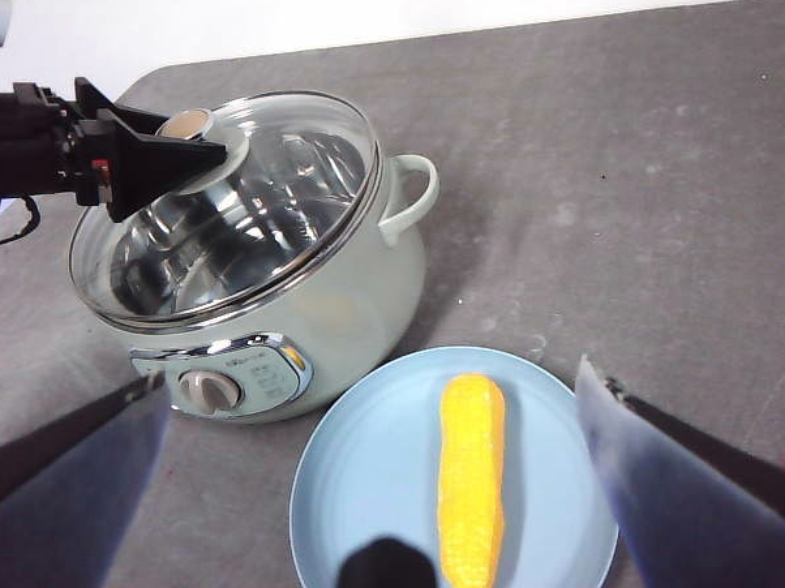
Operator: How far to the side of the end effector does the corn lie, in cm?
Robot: 5 cm right
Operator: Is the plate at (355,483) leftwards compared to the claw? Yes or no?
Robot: yes
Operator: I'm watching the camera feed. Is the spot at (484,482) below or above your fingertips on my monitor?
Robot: below
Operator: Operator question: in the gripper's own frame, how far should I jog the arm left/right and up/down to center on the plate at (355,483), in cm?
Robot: 1 cm left and 20 cm down
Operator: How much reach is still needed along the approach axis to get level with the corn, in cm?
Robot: approx. 16 cm
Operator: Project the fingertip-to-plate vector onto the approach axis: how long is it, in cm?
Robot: approx. 20 cm
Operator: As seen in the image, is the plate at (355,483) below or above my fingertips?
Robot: below
